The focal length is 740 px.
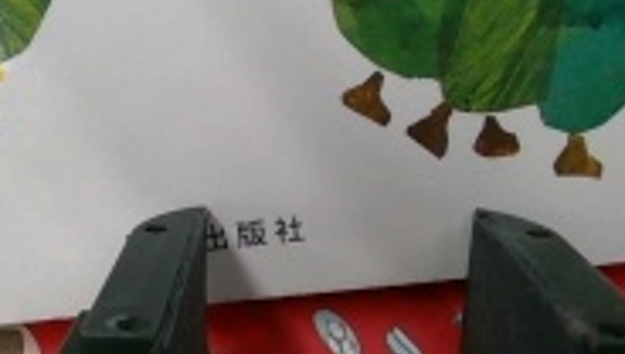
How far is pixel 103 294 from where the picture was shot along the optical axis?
7.1 centimetres

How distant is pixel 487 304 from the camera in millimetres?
87

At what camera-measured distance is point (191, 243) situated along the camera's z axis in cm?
8.4

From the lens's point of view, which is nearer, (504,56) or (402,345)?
(504,56)

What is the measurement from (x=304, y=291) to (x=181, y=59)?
34mm

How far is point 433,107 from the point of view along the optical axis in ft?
0.30

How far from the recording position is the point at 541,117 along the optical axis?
91 millimetres

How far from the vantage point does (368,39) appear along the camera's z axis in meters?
0.09

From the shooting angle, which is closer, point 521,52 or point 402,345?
point 521,52

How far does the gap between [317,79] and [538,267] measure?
0.03m

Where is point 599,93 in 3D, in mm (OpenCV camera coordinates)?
(34, -10, 91)

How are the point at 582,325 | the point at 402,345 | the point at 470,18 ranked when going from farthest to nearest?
1. the point at 402,345
2. the point at 470,18
3. the point at 582,325

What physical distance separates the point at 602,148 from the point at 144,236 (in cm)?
5.6

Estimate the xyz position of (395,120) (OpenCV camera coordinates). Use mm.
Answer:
(10, -7, 90)

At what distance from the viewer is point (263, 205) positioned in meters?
0.09

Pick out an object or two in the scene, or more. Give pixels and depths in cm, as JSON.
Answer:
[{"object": "cover", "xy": [225, 8], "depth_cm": 8.7}]

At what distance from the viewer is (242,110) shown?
8.9cm

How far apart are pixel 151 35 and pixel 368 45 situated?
0.084 feet
